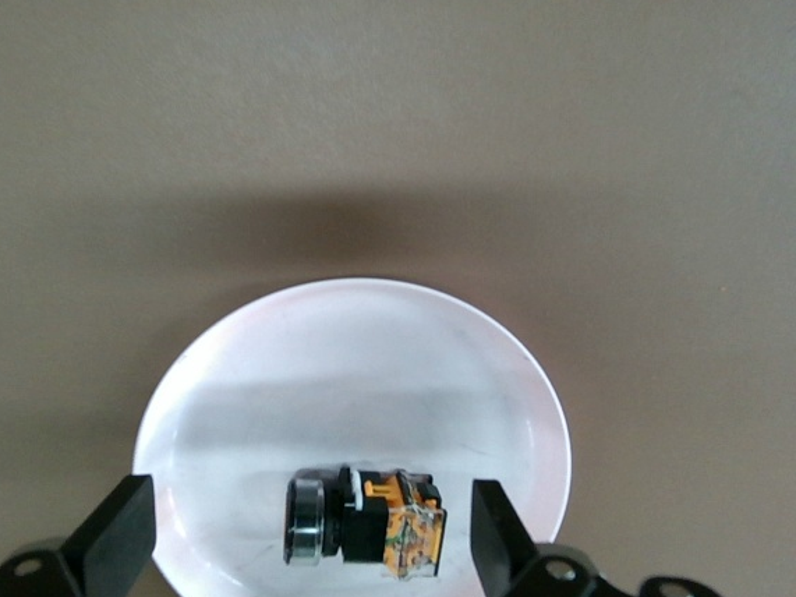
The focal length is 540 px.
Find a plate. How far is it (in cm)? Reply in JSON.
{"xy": [364, 373], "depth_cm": 23.2}
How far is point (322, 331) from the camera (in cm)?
22.4
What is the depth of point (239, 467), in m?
0.240
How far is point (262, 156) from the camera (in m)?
0.209
